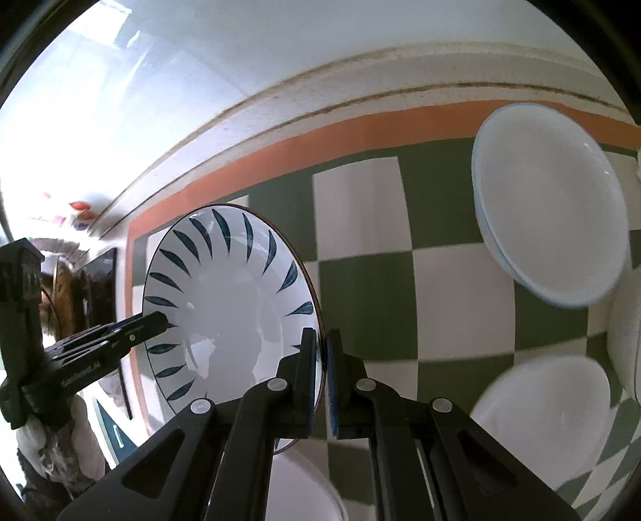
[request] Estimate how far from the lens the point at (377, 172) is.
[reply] 180mm
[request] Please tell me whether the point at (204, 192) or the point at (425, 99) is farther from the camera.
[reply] the point at (204, 192)
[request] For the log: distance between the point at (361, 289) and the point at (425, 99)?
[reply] 176mm
